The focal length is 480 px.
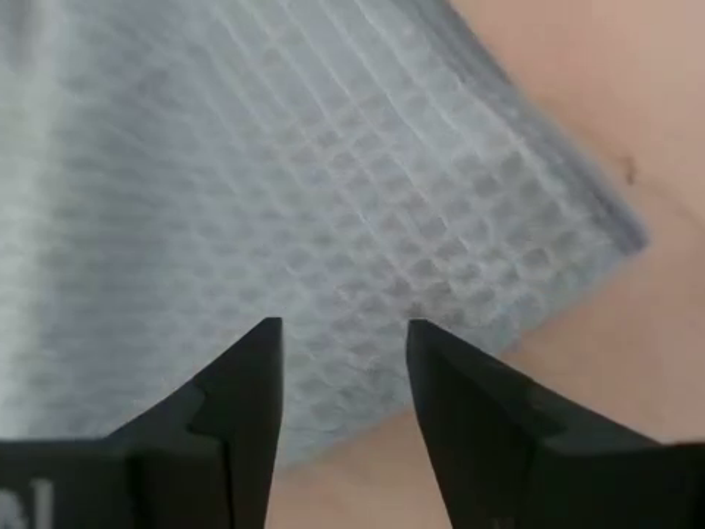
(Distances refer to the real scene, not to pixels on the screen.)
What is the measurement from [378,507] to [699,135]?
117 millimetres

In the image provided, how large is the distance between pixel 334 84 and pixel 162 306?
0.247 feet

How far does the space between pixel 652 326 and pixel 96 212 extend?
0.14 meters

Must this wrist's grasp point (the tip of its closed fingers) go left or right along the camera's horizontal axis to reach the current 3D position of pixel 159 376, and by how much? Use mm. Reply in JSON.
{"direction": "left", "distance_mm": 54}

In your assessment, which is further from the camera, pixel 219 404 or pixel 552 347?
pixel 552 347

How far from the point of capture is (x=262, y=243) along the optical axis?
0.407 ft

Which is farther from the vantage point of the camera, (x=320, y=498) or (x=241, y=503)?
(x=320, y=498)

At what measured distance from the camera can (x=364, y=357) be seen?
12.0cm

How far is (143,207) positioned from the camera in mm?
128

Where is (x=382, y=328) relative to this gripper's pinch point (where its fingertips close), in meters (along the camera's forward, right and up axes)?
(0.010, 0.007, 0.003)

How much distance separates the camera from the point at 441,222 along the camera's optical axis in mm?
117

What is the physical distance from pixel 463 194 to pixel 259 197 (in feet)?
0.17

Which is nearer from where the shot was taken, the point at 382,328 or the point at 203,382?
the point at 203,382

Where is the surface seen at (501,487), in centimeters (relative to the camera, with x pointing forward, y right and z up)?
(6.9, 2.1, -3.1)

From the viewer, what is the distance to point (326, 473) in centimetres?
12.2

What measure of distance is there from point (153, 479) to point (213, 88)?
11.4 cm

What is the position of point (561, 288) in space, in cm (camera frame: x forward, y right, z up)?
(11.7, 4.9, -0.6)

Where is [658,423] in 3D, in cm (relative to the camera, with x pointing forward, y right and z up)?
(11.6, 7.0, -3.7)

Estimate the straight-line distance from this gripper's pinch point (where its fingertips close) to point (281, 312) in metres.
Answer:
0.02

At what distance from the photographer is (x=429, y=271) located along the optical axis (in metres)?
0.12

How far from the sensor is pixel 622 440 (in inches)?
2.36

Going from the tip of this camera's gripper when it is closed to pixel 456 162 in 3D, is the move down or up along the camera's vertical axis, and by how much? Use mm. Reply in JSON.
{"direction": "up", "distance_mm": 43}

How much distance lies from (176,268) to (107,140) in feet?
0.13

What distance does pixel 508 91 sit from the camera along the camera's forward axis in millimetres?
119

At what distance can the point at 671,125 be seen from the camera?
118 mm
